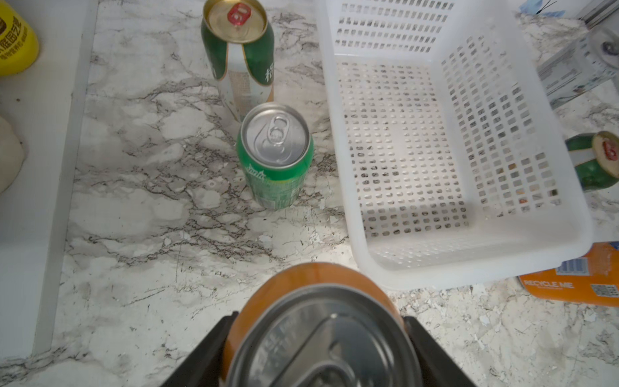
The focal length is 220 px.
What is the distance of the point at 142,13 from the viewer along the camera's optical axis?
0.319 metres

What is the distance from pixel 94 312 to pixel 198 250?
104 millimetres

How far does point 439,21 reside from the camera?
329 millimetres

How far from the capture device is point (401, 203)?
0.303 metres

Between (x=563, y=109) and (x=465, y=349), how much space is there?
0.465m

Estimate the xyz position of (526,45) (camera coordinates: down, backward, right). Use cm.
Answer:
(-16.7, -26.8, 26.3)

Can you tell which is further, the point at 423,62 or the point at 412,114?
the point at 423,62

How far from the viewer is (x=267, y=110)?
18.2 centimetres

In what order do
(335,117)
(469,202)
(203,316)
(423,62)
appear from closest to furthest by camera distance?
(335,117)
(203,316)
(469,202)
(423,62)

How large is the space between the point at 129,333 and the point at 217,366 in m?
0.230

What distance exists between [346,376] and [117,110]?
1.154 feet

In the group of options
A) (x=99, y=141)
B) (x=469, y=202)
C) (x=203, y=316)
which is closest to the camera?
(x=203, y=316)

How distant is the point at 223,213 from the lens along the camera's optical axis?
0.266 meters

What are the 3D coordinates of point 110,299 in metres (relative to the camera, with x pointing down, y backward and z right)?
(0.099, -0.227, -0.198)

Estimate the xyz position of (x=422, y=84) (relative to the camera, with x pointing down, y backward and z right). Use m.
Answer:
(-0.166, -0.366, 0.185)

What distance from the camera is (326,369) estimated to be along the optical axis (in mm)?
63

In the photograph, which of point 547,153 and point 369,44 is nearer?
point 547,153

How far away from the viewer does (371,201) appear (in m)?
0.296

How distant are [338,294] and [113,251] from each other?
0.274 meters

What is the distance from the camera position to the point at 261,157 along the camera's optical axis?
0.172 meters

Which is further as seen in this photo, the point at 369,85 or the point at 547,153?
the point at 369,85

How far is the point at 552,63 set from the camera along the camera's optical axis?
0.884 ft

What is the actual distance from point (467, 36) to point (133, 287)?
510 mm
